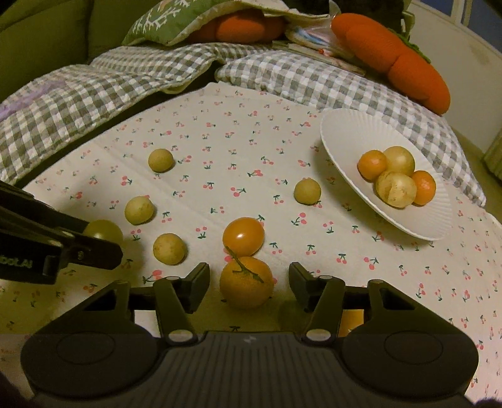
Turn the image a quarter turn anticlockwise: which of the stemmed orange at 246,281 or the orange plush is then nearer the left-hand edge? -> the orange plush
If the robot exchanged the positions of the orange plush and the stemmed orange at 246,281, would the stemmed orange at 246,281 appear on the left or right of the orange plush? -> right
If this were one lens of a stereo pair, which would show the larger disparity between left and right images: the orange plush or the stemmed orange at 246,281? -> the stemmed orange
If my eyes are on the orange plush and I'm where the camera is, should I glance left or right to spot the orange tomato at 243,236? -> left
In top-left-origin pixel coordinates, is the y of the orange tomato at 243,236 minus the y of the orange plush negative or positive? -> positive
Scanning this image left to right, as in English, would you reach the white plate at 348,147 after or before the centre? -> after
